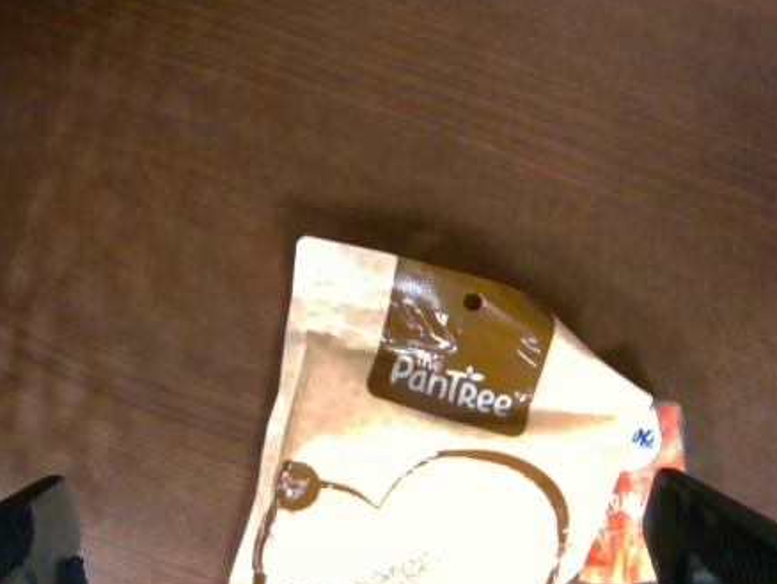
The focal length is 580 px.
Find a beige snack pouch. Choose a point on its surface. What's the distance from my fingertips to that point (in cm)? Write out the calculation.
Where the fingertips would meet: pixel (359, 505), depth ≈ 9.5 cm
Beige snack pouch: pixel (453, 421), depth ≈ 24.5 cm
Forward = object depth − fingertip depth = 24.5 − 9.5 = 15.0 cm
Right of the fingertips ≈ 3.8 cm
Down from the fingertips ≈ 1.7 cm
Distance = √(forward² + right² + down²) = √(15.0² + 3.8² + 1.7²) = 15.6 cm
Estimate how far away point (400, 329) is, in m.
0.252
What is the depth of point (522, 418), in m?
0.243
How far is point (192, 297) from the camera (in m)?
0.275
